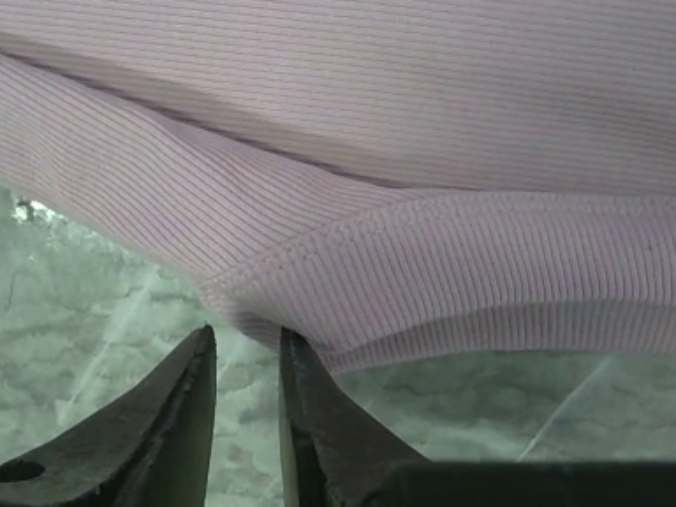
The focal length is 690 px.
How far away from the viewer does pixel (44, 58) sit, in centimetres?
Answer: It's roughly 15.4 centimetres from the lens.
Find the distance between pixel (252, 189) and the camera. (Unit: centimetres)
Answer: Its depth is about 14.9 centimetres.
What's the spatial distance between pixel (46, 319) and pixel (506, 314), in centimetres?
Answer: It comes to 11.5 centimetres.
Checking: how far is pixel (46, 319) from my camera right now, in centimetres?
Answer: It's about 17.5 centimetres away.
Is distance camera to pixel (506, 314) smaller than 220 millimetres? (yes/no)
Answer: yes
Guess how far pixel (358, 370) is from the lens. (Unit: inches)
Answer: Approximately 6.9 inches.
